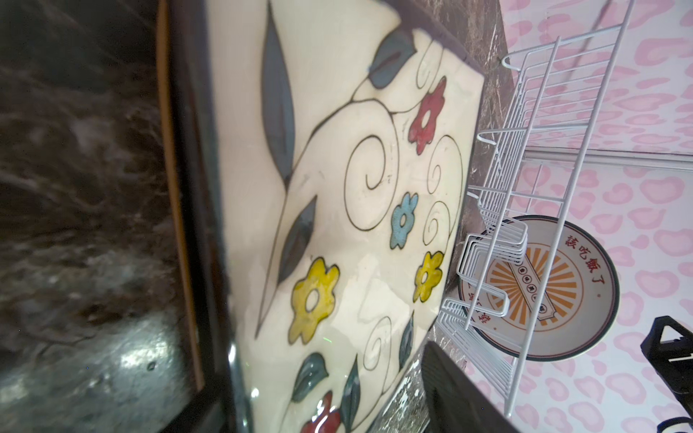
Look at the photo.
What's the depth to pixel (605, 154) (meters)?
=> about 0.699 meters
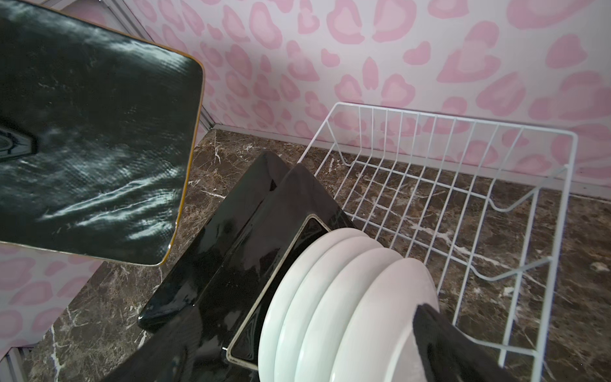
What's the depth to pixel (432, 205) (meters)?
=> about 0.389 meters
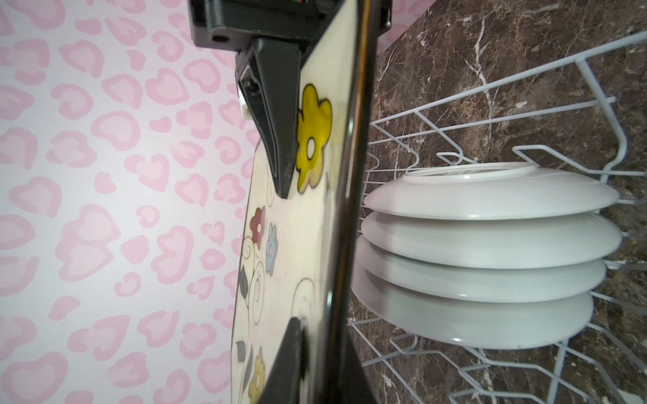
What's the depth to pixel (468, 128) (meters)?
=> about 0.344 meters
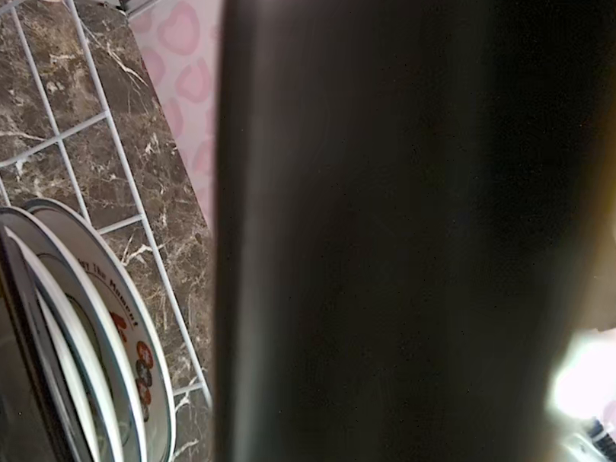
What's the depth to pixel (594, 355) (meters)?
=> about 0.768 meters
